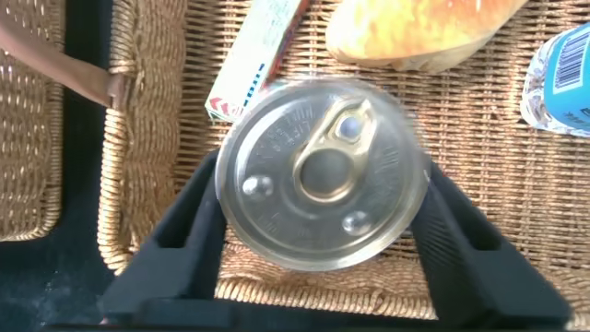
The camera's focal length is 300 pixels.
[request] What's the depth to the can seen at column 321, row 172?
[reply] 0.093 meters
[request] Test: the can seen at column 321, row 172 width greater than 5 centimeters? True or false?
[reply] true
